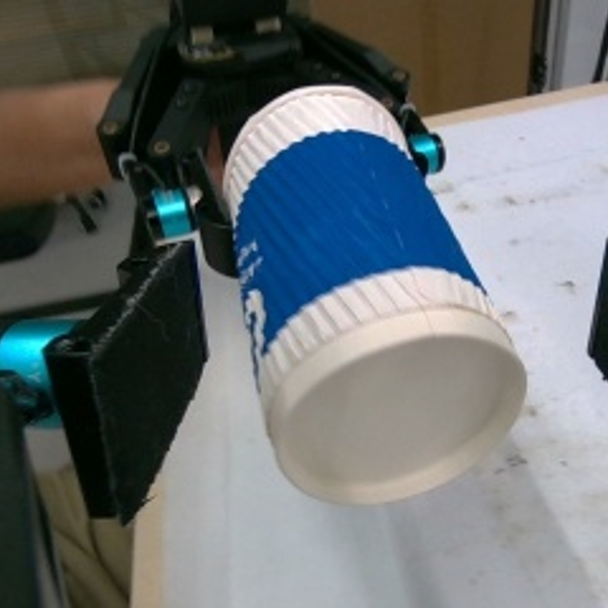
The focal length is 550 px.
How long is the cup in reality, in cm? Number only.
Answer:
11.0
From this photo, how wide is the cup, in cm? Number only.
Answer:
5.1
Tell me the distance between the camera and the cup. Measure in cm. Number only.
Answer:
11.3
